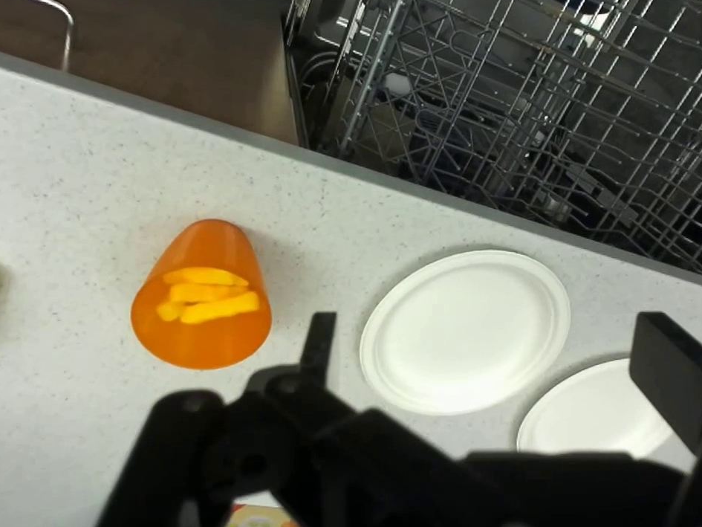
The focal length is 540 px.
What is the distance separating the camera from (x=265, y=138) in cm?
37.5

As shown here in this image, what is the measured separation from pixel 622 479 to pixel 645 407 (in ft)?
1.696

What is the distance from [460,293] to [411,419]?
5.83 inches

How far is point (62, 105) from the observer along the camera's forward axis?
12.92 inches

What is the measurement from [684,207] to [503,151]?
0.903 feet

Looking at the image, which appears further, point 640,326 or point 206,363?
point 206,363

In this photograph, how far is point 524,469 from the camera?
0.092m

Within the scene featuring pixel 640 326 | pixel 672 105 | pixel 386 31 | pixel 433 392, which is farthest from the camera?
pixel 672 105

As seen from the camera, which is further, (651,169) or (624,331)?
(651,169)

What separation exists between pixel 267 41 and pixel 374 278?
0.446m

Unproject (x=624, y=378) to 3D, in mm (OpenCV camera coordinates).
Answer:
(261, 110, 509)

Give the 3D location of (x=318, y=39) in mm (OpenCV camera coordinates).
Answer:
(-58, -402, 983)

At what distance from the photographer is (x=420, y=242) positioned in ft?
1.341

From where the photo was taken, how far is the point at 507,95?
67.9 cm

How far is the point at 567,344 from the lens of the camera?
1.599 feet

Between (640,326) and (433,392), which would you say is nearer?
(640,326)

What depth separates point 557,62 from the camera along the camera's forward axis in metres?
0.646

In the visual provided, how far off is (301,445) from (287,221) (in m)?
0.292

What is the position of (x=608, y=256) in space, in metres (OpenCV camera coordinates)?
(0.212, -0.006, 0.440)

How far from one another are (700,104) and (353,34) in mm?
489

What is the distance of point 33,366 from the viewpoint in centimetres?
42.7

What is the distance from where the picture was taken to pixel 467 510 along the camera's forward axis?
0.073 meters

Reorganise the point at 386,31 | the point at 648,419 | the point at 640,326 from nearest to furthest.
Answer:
the point at 640,326 < the point at 386,31 < the point at 648,419
